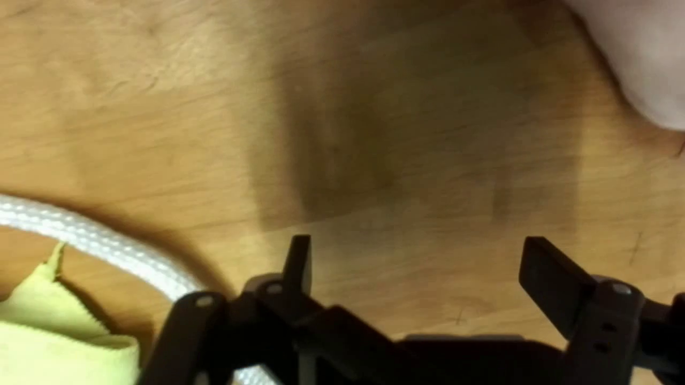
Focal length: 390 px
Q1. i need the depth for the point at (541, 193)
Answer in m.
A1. About 0.197 meters.

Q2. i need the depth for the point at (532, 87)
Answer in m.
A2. About 0.180 meters.

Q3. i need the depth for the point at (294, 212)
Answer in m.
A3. About 0.195 meters.

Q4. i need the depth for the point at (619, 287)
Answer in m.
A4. About 0.115 meters.

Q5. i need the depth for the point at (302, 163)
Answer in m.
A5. About 0.187 meters.

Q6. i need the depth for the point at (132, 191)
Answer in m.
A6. About 0.188 meters.

